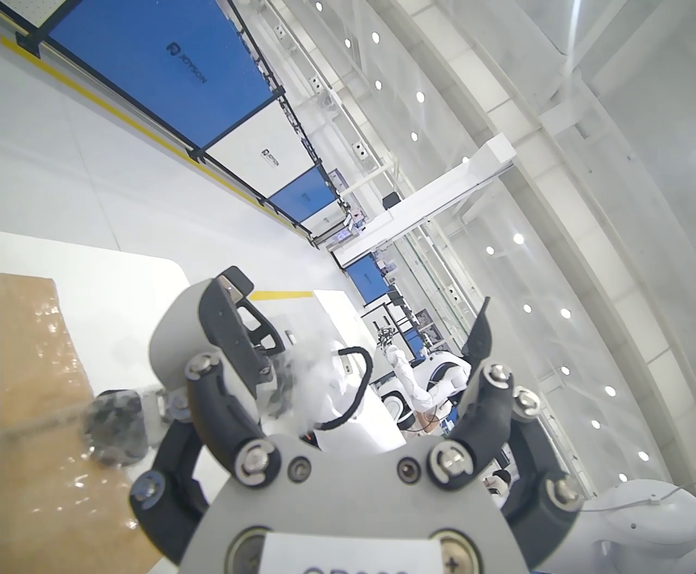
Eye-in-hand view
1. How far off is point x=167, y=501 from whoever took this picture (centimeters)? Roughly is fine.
6 cm
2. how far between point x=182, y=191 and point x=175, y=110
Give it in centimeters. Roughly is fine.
68 cm
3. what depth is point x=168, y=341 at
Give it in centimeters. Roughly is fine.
8 cm
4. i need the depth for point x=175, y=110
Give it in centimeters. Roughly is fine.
208 cm
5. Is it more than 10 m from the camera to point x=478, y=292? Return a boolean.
false
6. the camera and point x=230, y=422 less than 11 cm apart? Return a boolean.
true
